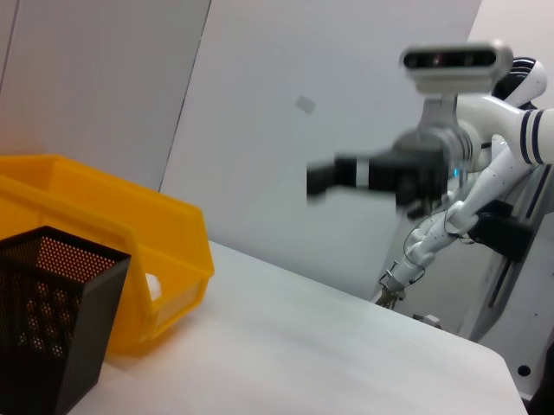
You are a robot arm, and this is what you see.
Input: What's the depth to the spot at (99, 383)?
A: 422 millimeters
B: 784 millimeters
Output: A
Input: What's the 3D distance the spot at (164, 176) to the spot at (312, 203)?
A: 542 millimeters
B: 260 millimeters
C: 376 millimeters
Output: B
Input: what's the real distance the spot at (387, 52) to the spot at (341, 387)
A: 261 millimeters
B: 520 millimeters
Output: B
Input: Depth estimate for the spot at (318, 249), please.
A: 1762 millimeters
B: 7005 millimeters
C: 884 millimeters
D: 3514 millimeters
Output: C
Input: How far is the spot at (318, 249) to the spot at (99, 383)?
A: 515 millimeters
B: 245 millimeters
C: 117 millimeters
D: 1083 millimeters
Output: A
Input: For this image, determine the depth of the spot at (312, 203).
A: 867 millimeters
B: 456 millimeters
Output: A
